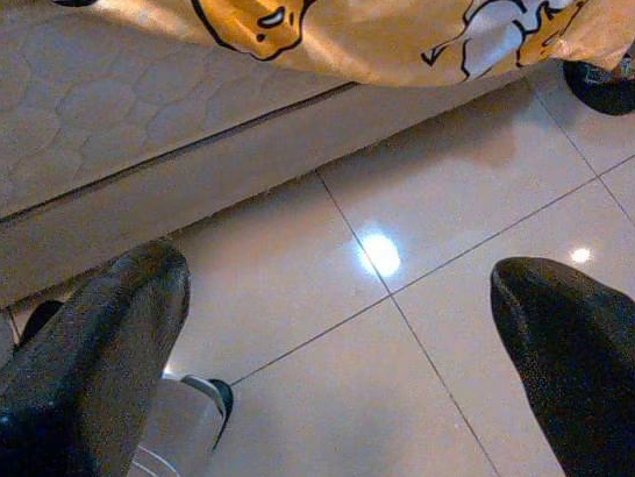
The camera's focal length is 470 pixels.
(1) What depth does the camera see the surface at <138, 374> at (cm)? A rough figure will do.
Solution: 8 centimetres
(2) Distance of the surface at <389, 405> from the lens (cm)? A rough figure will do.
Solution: 74 centimetres
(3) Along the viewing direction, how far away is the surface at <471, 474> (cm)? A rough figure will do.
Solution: 74 centimetres
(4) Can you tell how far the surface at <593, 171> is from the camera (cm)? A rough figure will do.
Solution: 94 centimetres
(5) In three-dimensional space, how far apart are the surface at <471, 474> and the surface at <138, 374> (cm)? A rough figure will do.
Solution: 80 centimetres
